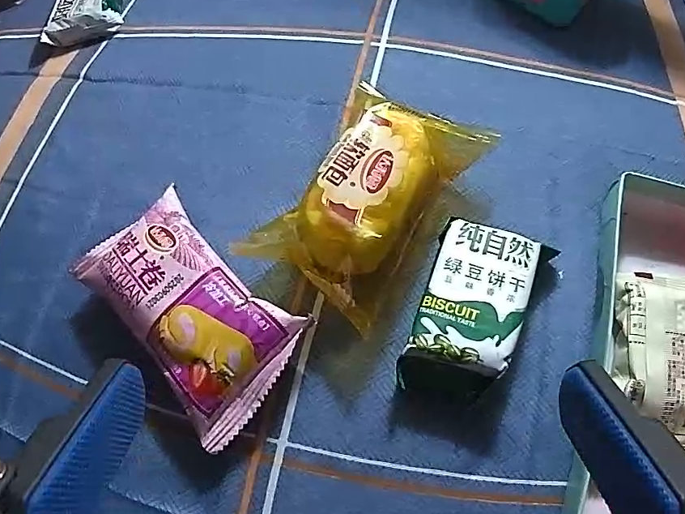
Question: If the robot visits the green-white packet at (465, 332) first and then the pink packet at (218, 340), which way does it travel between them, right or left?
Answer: left

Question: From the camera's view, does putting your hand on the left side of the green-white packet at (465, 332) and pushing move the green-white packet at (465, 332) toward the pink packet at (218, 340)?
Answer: no

